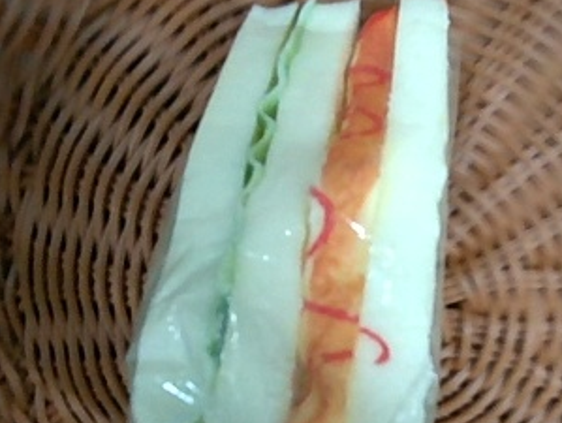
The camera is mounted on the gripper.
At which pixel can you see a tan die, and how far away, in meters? not in the image
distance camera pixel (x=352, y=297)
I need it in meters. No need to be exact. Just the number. 0.13
